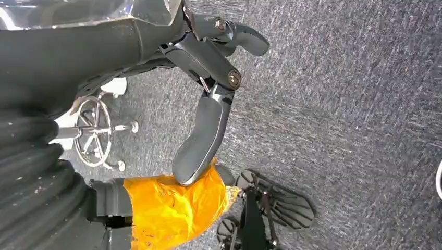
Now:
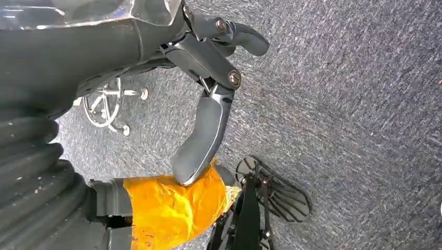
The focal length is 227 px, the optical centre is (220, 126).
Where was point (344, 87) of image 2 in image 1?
[322, 89]
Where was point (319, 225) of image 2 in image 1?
[327, 227]
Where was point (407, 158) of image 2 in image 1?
[394, 144]
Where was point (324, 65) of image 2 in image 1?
[300, 71]
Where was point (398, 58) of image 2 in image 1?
[364, 54]
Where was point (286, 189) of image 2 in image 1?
[287, 196]
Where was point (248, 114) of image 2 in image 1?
[238, 130]
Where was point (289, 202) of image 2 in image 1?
[293, 209]
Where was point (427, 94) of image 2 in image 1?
[398, 82]
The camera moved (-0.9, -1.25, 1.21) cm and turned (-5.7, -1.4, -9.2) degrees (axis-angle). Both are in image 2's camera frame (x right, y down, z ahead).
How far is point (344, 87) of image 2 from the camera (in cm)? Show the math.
Same point in image 1: (322, 89)
Lens distortion: small
Corrected for the turn = (322, 89) rotated by (5.7, 1.4, 9.2) degrees = (337, 83)
Parallax in x = 337 - 344 = -7 px, too small to triangulate
Estimated depth: about 50.0 cm
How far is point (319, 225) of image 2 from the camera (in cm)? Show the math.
Same point in image 1: (327, 227)
Lens distortion: small
Corrected for the turn = (327, 227) rotated by (5.7, 1.4, 9.2) degrees = (314, 217)
Parallax in y = 217 - 225 = -8 px, too small to triangulate
Estimated depth: about 53.3 cm
